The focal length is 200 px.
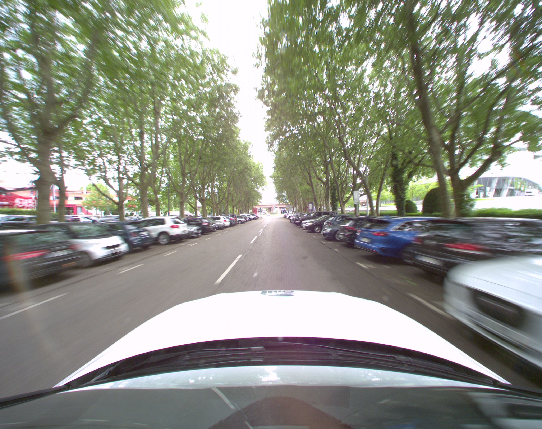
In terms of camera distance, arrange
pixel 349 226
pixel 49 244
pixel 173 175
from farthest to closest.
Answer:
pixel 173 175, pixel 349 226, pixel 49 244

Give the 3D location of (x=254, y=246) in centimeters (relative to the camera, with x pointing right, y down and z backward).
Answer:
(-94, 156, -955)

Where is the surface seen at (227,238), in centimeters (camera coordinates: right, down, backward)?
(-318, 166, -1359)

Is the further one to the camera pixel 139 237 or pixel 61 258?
pixel 139 237

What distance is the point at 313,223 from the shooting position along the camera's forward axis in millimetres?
16392

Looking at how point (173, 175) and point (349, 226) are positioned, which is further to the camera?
point (173, 175)

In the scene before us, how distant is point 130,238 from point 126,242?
240 mm

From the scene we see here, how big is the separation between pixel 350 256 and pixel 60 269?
8.44 metres

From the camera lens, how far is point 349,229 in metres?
9.05

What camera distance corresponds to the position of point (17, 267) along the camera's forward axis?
4508mm

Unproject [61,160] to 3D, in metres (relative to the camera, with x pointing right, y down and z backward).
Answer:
(-22.19, -5.41, -21.10)

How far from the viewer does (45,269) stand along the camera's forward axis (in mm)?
4862

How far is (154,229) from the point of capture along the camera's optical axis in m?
11.7

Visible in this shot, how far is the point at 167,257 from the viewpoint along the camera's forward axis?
26.3ft

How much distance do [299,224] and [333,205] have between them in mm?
31716

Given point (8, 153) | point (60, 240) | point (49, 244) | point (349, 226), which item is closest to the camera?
point (49, 244)

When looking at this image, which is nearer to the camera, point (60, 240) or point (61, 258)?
point (61, 258)

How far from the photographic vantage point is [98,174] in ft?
86.1

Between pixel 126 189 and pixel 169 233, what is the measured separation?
18.6m

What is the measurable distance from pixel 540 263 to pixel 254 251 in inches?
287

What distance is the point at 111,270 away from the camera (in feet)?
20.7

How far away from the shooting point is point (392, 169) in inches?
959

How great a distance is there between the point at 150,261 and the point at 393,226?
831cm
